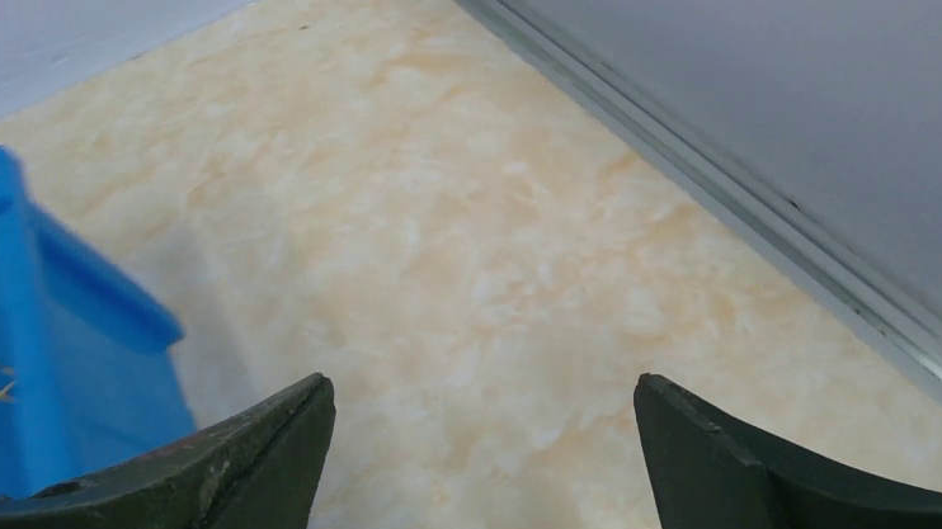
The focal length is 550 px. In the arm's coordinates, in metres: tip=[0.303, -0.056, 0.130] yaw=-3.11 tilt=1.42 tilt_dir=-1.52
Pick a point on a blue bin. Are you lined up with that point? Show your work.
Blue bin: pixel (95, 381)
Where the gripper would land if lowered vertically: (526, 489)
Offset right in the image ~ -0.159 m
Offset up in the image ~ 0.026 m
Image right, in the arm's axes = (cos(yaw), sin(yaw)) = (cos(-3.11), sin(-3.11)) = (-1.000, -0.032)
Image up, in the arm's axes = (-sin(yaw), cos(yaw)) = (0.032, -1.000)
Move = offset right * image right + offset up * image up = -0.159 * (-1.000, -0.032) + 0.026 * (0.032, -1.000) = (0.160, -0.021) m
Target = tip + move = (0.303, -0.056) + (0.160, -0.021) = (0.463, -0.077) m
Length of the move = sqrt(0.160**2 + (-0.021)**2) = 0.161 m
Lined up (within 0.02 m)? 0.161 >= 0.02, so no
